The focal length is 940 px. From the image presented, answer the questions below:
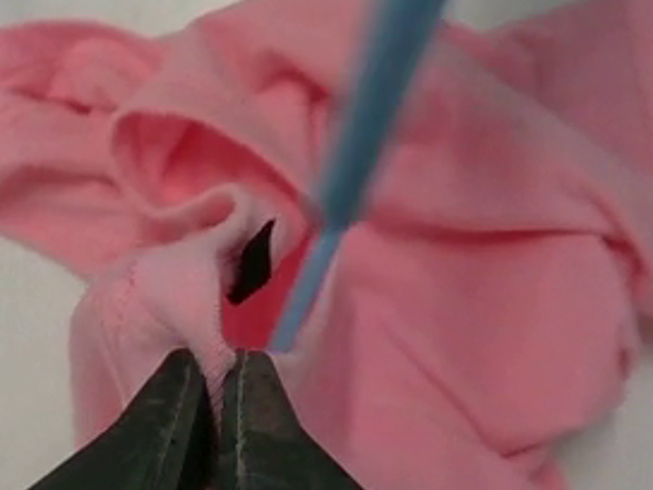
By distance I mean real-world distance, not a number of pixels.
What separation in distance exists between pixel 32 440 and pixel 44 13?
0.588 ft

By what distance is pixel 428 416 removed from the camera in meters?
0.309

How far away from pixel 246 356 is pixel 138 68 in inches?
9.69

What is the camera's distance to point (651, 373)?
363 millimetres

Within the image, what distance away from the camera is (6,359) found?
36.4 cm

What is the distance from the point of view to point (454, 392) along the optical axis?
1.019ft

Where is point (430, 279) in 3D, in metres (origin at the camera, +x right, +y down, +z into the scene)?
(0.035, 0.012, 0.324)

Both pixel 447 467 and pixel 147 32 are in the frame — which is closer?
pixel 447 467

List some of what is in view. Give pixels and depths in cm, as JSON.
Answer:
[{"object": "t-shirt", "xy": [507, 198], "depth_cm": 31.5}]

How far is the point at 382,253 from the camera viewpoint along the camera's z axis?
328 millimetres

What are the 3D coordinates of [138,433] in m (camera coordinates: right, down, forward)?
(-0.022, 0.022, 0.106)

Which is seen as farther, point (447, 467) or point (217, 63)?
point (217, 63)

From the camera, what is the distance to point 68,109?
366mm

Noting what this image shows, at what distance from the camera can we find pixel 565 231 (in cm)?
31.4

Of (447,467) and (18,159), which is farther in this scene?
(18,159)

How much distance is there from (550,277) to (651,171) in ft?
0.287

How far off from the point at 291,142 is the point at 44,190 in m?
0.107

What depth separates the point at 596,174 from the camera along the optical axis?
1.046ft
